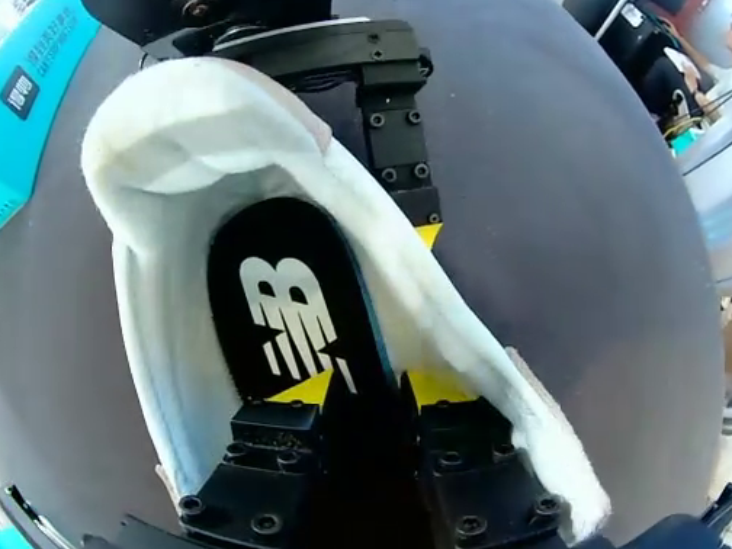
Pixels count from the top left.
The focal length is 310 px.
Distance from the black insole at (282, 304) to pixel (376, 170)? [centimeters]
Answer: around 5.7 cm
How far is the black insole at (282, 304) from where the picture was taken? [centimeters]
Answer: around 10.7 cm
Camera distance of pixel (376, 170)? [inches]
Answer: around 3.9 in
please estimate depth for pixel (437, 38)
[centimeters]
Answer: around 18.7 cm
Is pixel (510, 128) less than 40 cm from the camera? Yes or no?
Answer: yes
